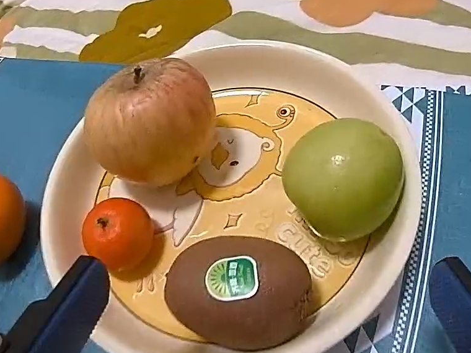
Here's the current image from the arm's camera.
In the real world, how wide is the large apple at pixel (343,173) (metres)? 0.052 m
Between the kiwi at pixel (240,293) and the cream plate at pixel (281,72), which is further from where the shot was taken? the cream plate
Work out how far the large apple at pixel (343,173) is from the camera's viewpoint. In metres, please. 0.155 m
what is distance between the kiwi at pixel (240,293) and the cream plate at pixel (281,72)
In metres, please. 0.149 m
